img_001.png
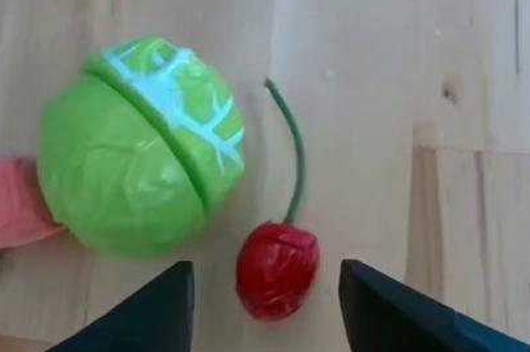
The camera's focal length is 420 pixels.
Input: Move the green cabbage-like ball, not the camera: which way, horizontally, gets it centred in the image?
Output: right
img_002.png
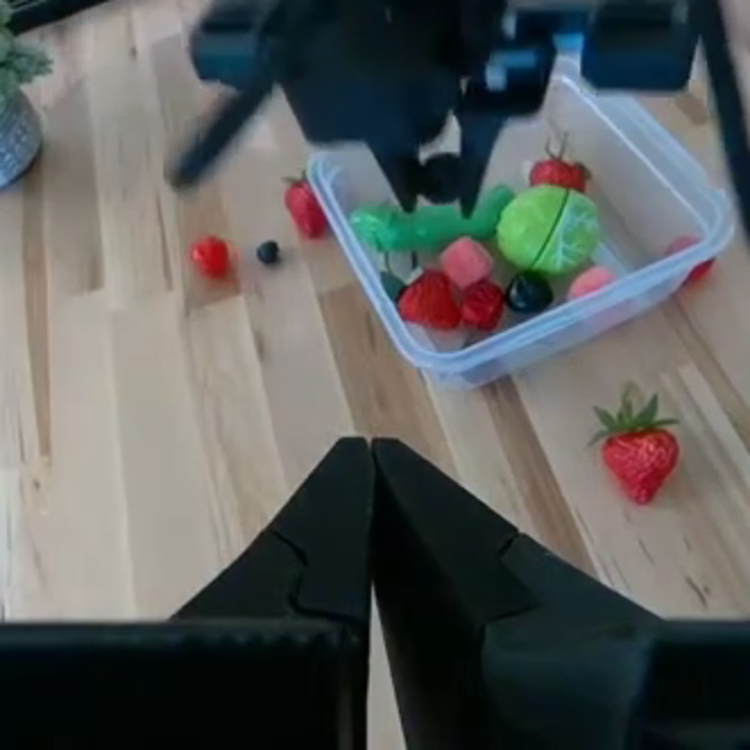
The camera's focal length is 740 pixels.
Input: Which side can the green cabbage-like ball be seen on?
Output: right
